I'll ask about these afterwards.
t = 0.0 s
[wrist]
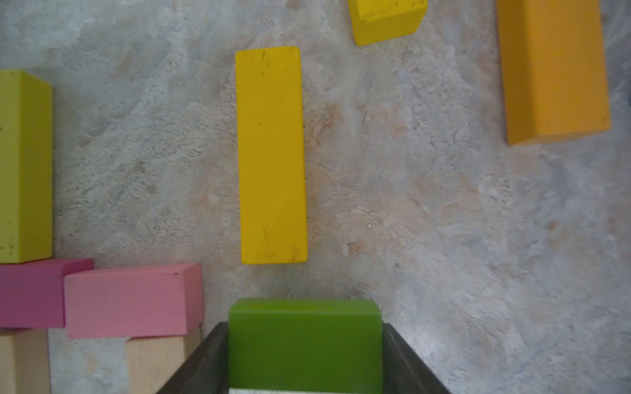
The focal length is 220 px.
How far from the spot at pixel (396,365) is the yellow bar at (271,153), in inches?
Somewhere around 3.4 in.
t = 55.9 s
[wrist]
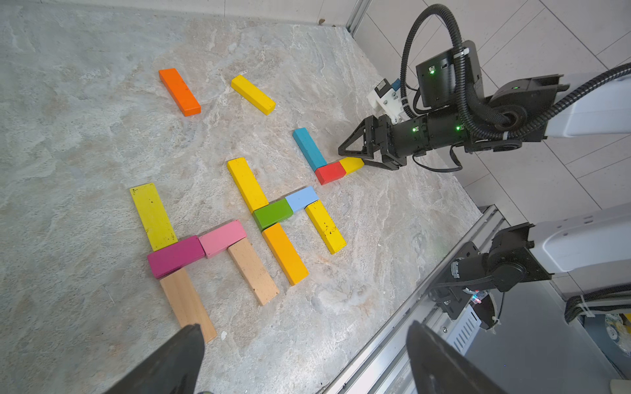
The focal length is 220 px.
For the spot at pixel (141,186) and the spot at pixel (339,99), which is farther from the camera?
The spot at pixel (339,99) is the more distant one.
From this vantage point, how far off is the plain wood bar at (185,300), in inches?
10.4 in, roughly.
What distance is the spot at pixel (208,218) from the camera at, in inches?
12.6 in from the camera.
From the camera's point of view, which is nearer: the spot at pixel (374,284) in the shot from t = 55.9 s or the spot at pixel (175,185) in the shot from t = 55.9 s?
That would be the spot at pixel (175,185) in the shot from t = 55.9 s.
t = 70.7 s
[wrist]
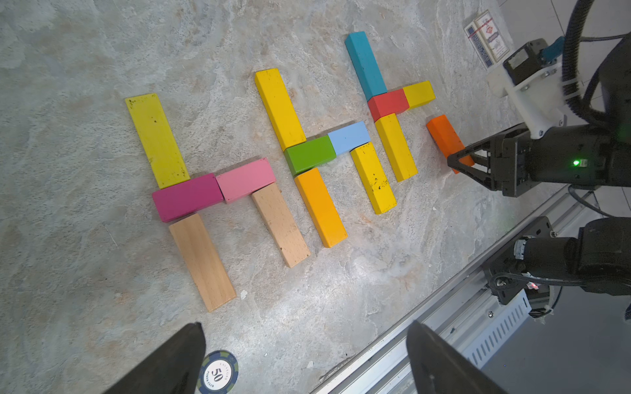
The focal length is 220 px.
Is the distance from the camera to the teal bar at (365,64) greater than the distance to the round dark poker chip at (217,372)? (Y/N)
Y.
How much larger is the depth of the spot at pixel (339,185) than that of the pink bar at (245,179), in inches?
Close to 1.8 in.
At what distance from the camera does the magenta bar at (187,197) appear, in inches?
8.7 in from the camera.
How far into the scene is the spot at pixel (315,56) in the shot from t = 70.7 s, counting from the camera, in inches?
It's roughly 11.8 in from the lens.
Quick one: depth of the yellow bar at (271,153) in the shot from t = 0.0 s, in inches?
That's 3.8 in.
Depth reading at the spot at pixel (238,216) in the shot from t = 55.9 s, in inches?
Somewhere near 13.4 in.
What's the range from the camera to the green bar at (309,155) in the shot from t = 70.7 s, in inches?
Depth: 10.8 in.
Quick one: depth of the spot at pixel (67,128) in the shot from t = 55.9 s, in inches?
It's roughly 11.4 in from the lens.
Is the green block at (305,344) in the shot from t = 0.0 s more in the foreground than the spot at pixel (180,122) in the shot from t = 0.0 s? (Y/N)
Y.
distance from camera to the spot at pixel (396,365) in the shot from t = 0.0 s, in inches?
I'd estimate 2.8 in.
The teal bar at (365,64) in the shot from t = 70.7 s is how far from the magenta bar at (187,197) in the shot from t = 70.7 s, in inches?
It comes to 11.5 in.
